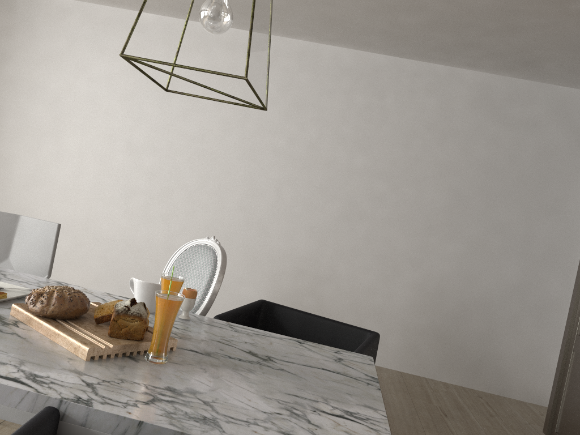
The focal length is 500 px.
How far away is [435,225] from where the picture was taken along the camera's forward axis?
12.6 ft

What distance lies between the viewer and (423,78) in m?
3.88

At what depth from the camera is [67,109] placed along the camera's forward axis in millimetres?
4182

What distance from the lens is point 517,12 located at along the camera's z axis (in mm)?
2814

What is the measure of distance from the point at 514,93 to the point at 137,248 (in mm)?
3187

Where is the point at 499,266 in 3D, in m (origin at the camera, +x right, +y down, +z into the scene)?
(1.59, 0.37, 3.80)

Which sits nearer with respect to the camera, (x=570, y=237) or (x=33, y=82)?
(x=570, y=237)

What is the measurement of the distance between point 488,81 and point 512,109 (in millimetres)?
281

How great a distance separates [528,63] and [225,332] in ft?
9.88

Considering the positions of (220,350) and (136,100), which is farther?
(136,100)

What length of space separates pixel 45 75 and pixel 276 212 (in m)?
2.26

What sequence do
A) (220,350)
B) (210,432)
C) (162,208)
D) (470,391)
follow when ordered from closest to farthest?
(210,432), (220,350), (470,391), (162,208)

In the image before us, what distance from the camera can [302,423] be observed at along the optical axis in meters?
1.02

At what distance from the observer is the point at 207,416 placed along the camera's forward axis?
3.13ft

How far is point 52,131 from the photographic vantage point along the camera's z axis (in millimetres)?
4191

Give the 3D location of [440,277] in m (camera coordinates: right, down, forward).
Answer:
(1.15, 0.46, 3.84)

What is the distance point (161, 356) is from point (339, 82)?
318 cm

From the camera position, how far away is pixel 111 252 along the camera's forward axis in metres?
4.12

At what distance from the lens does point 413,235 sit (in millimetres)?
3867

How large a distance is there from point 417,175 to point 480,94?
2.53 feet

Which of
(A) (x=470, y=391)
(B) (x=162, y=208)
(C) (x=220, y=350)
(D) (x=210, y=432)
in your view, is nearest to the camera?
(D) (x=210, y=432)

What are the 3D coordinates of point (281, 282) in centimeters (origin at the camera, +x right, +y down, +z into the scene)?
(-7, 52, 397)

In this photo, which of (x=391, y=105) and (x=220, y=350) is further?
(x=391, y=105)
